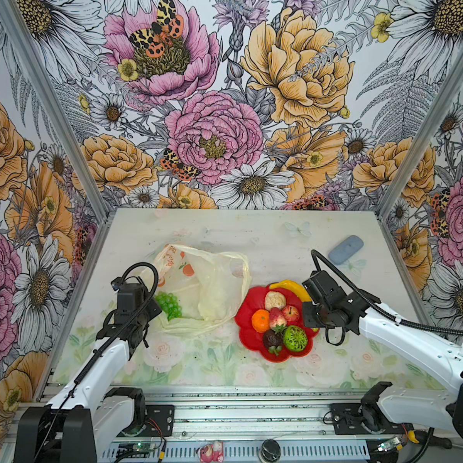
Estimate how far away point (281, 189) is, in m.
1.19
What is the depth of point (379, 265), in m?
1.08
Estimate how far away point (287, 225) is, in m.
1.20
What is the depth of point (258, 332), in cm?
89.5
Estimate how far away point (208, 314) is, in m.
0.92
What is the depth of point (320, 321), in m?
0.72
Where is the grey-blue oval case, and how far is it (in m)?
(347, 248), 1.088 m
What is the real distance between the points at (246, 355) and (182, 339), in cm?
20.0
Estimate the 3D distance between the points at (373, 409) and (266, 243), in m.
0.63
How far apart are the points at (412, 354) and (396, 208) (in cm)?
84.9
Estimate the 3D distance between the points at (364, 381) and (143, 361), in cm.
63.1
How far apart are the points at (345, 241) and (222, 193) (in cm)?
51.8
